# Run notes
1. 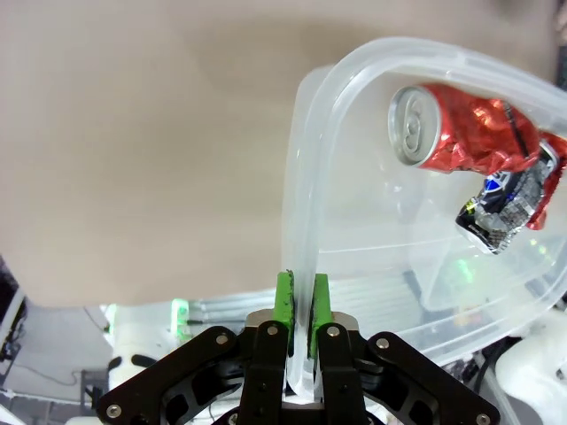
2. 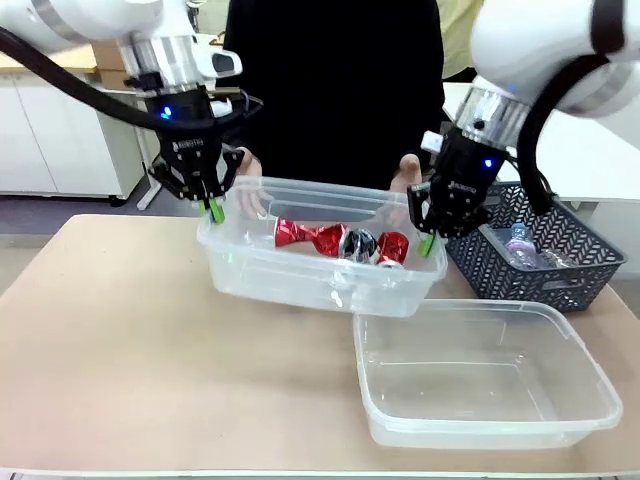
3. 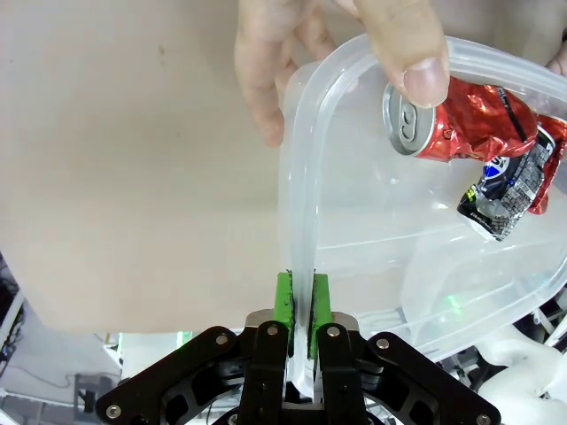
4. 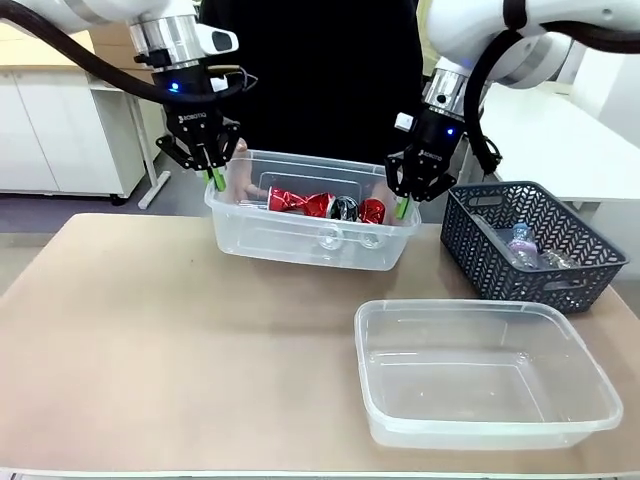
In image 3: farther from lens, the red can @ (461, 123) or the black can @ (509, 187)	The black can
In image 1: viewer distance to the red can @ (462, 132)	6.8 inches
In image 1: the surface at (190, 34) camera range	10.7 inches
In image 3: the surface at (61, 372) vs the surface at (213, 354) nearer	The surface at (213, 354)
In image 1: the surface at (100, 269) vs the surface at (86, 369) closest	The surface at (100, 269)
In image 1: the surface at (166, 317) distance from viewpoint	23.6 inches
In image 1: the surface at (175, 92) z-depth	11.9 inches
